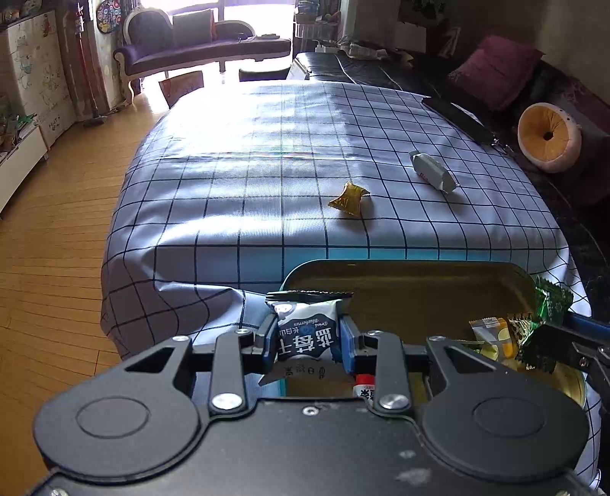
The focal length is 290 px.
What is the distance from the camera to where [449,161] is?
38.3 centimetres

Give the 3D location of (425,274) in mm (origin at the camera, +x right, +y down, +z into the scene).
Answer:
(111, 24, 266)

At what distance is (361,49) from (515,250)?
1832 mm

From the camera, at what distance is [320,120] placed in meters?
0.414

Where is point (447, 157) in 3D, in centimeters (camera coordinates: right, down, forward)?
(20.7, -14.5, 38.9)

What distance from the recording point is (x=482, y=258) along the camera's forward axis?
0.286 metres

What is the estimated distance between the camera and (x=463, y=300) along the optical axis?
10.33 inches

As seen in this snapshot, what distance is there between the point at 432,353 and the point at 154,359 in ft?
0.289

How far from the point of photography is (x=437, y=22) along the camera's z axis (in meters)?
1.650

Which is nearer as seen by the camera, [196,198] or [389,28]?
[196,198]

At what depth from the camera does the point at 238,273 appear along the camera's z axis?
0.248 meters

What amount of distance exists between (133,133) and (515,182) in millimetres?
2123

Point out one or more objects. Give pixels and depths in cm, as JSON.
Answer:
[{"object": "checked table", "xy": [236, 183], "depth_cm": 30.5}, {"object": "grey packet", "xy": [432, 171], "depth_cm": 33.0}, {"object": "white packet", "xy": [307, 328], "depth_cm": 12.7}]

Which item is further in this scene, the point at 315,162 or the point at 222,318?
the point at 315,162

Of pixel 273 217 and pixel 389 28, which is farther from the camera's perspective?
pixel 389 28

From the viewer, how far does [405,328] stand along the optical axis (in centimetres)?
23.8

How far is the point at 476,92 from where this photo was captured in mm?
1397

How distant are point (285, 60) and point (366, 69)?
41.48 inches
